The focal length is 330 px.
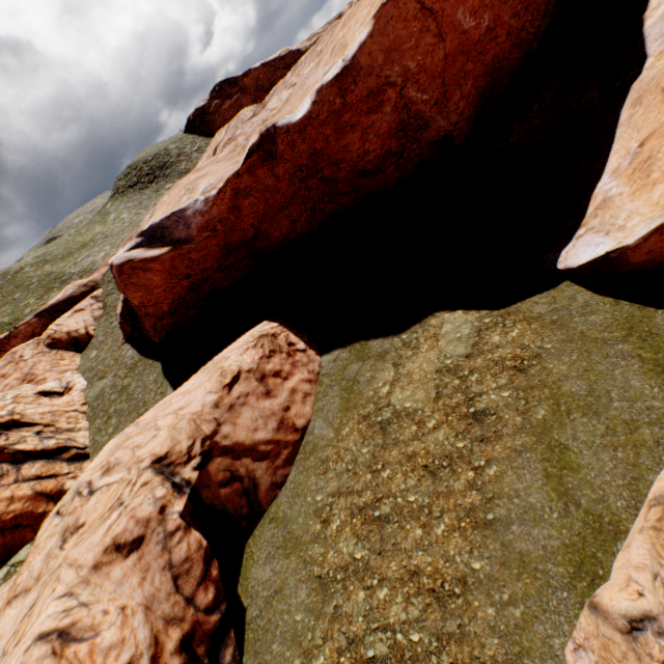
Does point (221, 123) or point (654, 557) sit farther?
point (221, 123)

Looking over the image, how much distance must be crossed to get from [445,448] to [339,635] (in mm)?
5498

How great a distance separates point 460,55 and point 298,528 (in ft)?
71.8

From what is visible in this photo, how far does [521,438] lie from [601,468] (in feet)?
5.89

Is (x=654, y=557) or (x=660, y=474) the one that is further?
(x=660, y=474)

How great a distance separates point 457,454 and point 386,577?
3.78 m

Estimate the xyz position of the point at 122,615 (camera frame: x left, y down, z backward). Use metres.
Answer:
(5.27, 7.15, -8.37)

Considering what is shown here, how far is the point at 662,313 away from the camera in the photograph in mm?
9719

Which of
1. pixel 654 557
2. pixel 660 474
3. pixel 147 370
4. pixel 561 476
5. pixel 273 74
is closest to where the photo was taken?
pixel 654 557

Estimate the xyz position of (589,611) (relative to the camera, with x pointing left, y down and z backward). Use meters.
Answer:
(-5.11, 5.55, -6.59)

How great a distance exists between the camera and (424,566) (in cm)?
851

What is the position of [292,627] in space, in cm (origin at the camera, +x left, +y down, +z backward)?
(106, 782, -880)

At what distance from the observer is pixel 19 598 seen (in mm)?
10414

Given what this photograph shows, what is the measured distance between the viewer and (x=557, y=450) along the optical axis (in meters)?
8.84

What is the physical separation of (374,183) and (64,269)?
4146 cm

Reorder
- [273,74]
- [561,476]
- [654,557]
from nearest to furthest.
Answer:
1. [654,557]
2. [561,476]
3. [273,74]

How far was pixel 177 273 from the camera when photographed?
63.1 ft

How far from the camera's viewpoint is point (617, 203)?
10.8 metres

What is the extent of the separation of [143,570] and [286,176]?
1701cm

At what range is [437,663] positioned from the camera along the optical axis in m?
7.32

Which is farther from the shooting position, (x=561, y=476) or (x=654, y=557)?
(x=561, y=476)

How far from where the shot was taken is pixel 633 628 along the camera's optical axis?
5867 millimetres

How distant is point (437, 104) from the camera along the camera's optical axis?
16.7 meters
